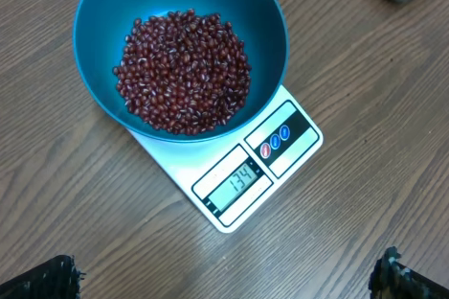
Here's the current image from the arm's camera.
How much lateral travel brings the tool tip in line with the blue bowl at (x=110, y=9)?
left by 10.3 cm
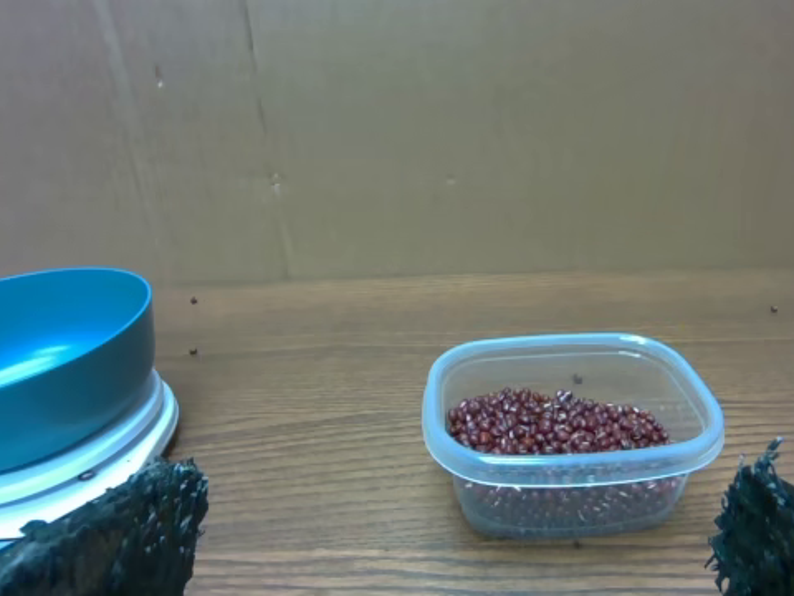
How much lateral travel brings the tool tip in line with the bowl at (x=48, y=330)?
left by 31.2 cm
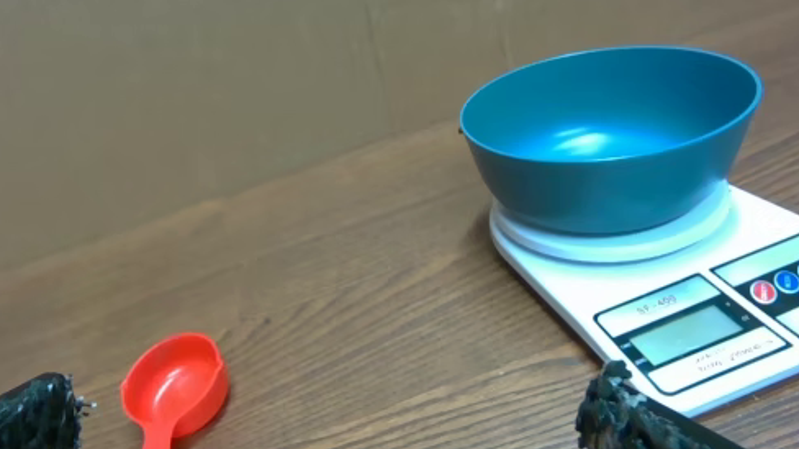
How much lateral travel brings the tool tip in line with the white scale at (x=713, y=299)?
right by 19.8 cm
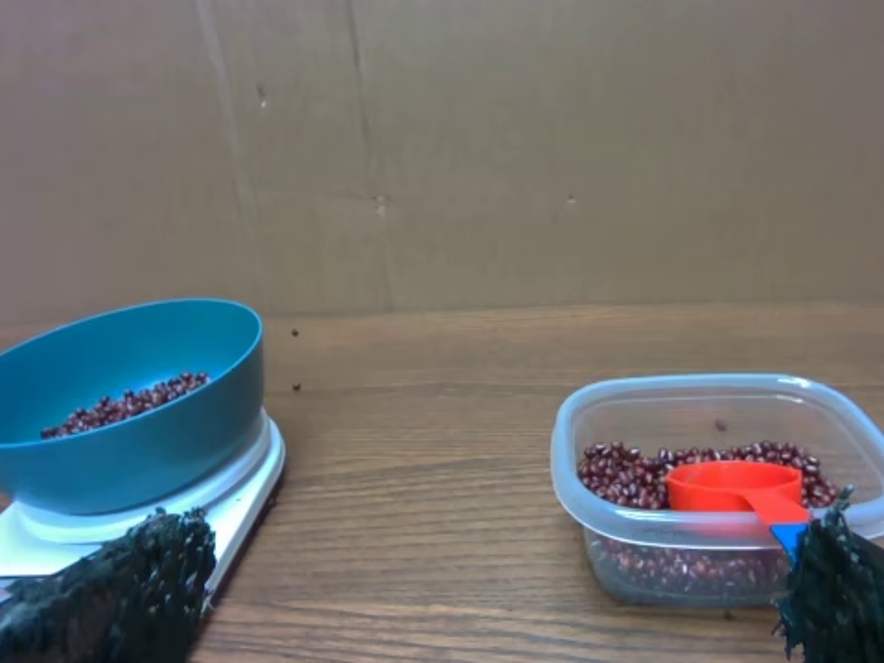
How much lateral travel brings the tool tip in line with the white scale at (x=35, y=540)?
left by 26.3 cm
